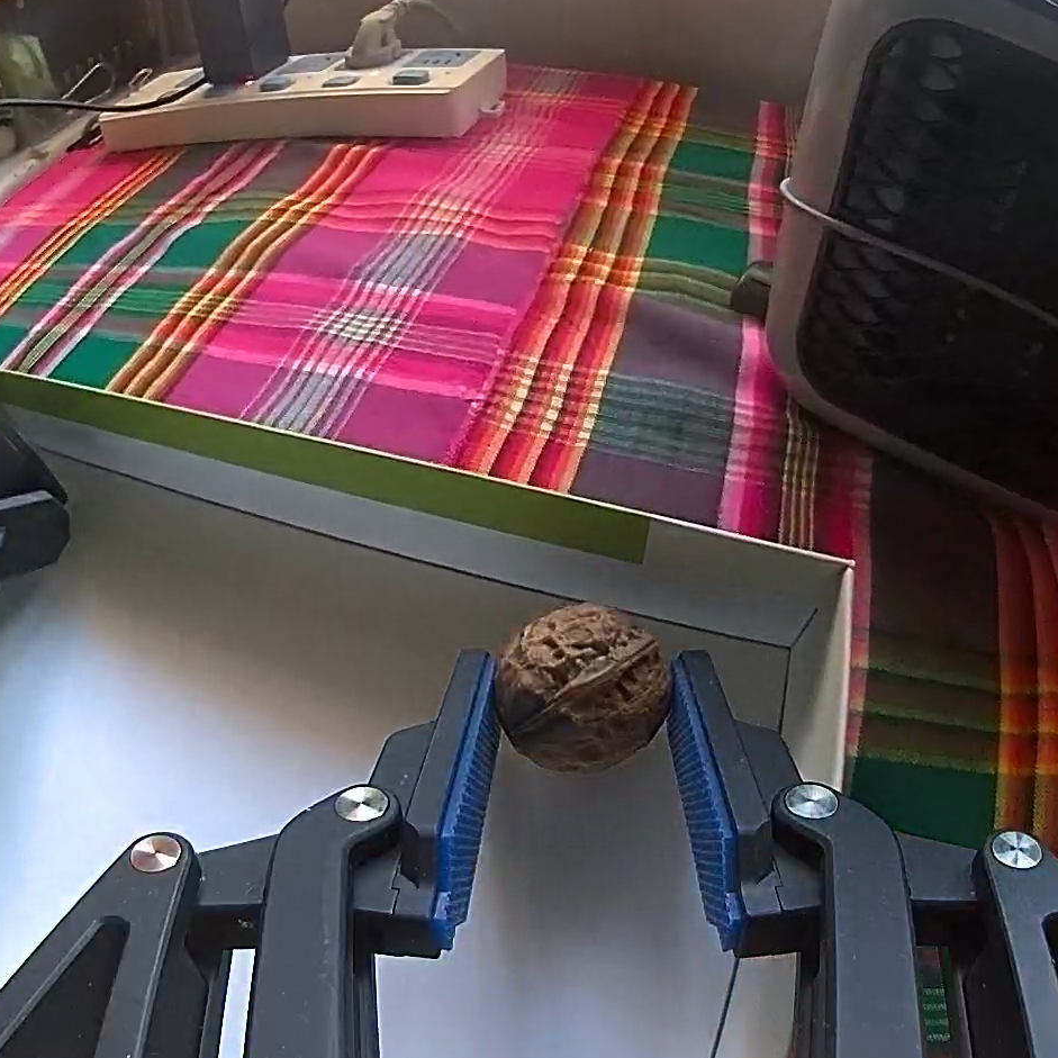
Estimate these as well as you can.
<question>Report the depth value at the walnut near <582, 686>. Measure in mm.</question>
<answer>105</answer>
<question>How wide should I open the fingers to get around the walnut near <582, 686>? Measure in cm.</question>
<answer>3</answer>
